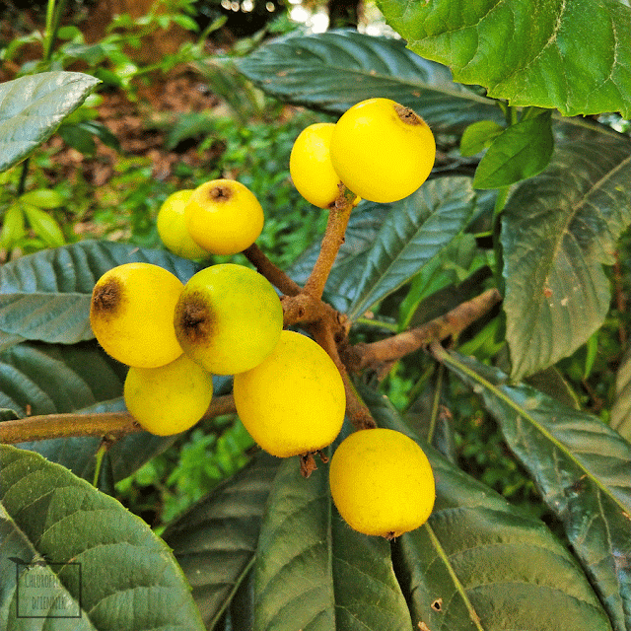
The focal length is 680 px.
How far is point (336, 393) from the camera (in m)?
0.231
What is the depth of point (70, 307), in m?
0.347
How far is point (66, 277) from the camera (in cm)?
36.0
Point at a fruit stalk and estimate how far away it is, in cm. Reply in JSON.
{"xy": [329, 245], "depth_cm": 26.1}
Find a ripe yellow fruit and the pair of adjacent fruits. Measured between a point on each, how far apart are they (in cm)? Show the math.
Ripe yellow fruit: pixel (292, 398), depth ~ 22.3 cm
Pair of adjacent fruits: pixel (364, 155), depth ~ 22.3 cm
Difference in the image plane ~ 8.3 cm
Depth difference = 22.3 - 22.3 = 0.0 cm
Straight-line distance = sqrt(difference in the image plane**2 + depth difference**2) = sqrt(8.3**2 + 0.0**2) = 8.3 cm
